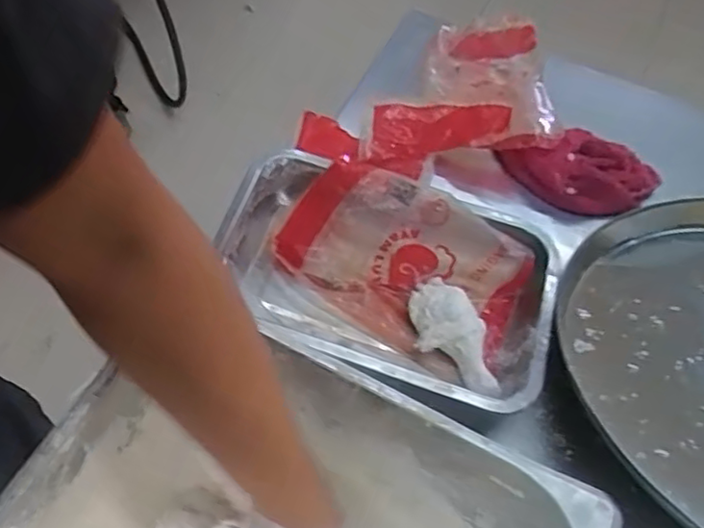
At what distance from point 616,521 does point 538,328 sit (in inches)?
8.77

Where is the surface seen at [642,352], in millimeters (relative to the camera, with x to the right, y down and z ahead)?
(262, 83, 612)

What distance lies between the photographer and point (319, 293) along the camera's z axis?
61.5 cm

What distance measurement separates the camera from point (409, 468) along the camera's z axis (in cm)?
45.6

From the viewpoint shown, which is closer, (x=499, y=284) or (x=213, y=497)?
(x=213, y=497)

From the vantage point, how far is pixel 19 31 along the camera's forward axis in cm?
20.9

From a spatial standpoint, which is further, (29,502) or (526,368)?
(526,368)

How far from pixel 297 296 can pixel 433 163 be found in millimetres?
235

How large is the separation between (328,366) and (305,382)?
0.102 feet

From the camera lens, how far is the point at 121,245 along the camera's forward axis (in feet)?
0.973

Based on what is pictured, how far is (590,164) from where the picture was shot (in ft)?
2.362

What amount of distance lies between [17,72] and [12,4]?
0.022m

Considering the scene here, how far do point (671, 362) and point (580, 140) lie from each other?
26.2 cm

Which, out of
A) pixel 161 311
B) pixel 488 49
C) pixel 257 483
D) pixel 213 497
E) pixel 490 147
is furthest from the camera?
pixel 488 49

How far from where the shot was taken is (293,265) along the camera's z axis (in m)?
0.618

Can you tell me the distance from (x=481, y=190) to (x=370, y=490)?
374 mm

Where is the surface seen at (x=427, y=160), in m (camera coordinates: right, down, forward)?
(0.079, -0.112, 0.724)

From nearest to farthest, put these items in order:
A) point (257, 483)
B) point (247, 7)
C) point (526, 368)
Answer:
point (257, 483)
point (526, 368)
point (247, 7)

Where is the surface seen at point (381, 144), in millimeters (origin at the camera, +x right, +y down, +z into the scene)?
(28, -130, 722)

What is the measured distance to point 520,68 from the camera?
822 millimetres

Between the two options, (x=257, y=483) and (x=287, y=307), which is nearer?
(x=257, y=483)

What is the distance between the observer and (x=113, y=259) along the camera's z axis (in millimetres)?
299

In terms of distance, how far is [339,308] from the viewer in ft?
1.992
